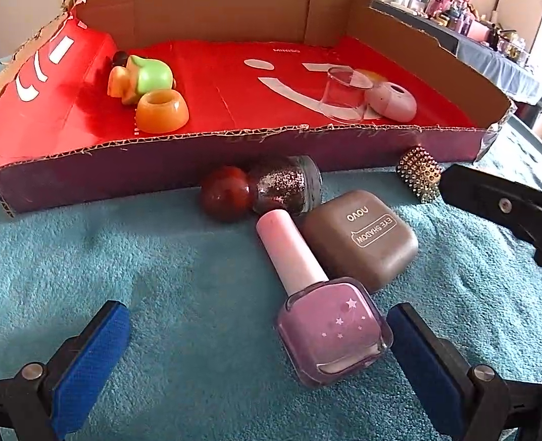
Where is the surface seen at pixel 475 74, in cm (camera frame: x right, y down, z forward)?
(18.4, -12.8, 21.2)

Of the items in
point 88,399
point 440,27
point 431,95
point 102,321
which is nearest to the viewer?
point 88,399

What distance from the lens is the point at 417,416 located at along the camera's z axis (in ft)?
0.31

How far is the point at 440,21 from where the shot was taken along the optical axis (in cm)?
126.2

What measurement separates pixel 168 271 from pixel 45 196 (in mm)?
76

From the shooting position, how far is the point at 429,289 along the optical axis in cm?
14.0

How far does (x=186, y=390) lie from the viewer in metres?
0.10

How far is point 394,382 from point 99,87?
0.895ft

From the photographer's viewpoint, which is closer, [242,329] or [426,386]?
[426,386]

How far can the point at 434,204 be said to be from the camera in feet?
0.62

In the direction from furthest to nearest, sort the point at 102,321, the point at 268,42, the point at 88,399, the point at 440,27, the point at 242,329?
the point at 440,27
the point at 268,42
the point at 242,329
the point at 102,321
the point at 88,399

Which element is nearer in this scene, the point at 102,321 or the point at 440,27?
the point at 102,321

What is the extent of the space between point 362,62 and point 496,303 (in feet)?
1.04

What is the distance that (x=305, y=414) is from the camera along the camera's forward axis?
9.5cm

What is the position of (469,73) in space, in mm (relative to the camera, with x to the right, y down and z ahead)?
(181, -131, 217)

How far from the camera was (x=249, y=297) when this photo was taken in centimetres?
12.4

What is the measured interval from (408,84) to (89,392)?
356 mm

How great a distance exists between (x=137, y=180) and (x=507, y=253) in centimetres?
23.2

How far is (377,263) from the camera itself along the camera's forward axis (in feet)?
0.41

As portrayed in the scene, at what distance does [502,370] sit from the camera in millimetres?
109

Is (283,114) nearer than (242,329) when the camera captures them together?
No

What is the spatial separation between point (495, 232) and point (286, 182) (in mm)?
159

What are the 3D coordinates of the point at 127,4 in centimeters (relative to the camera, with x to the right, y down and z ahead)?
(-15.5, -23.8, 25.5)
